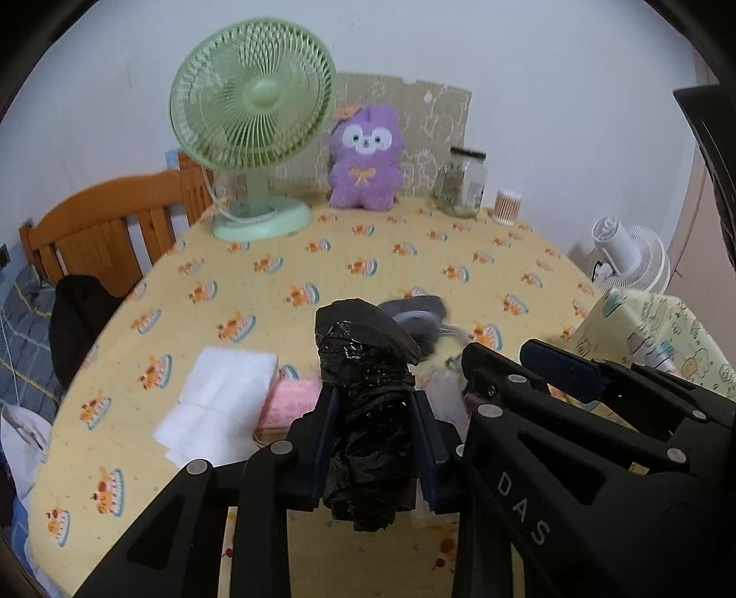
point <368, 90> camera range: 429mm.
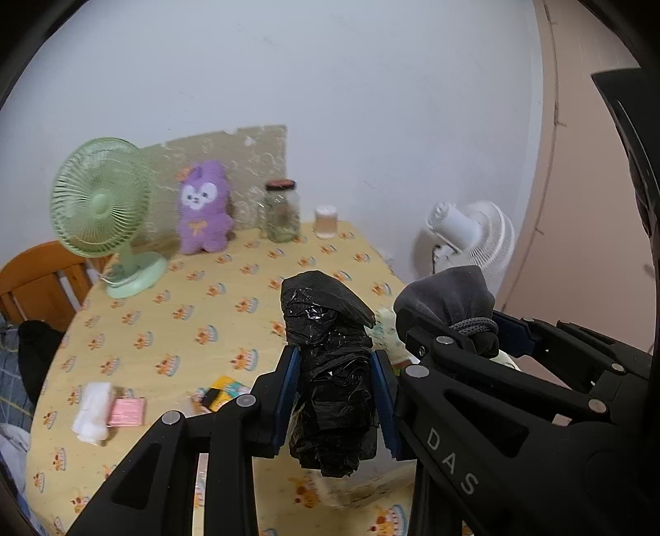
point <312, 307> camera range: 124mm.
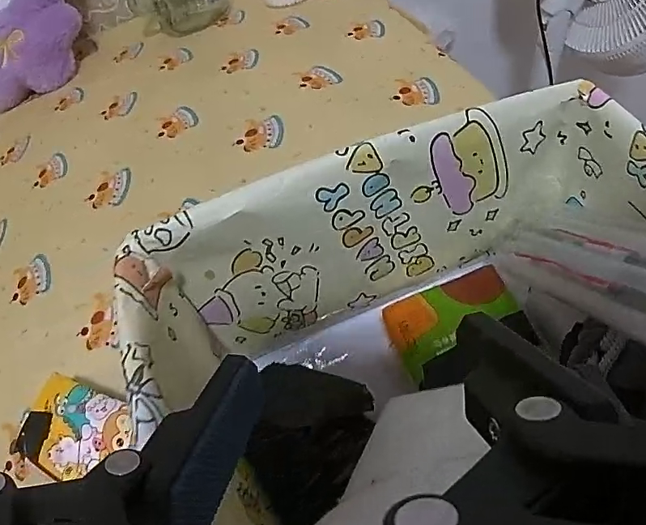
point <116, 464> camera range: 79mm.
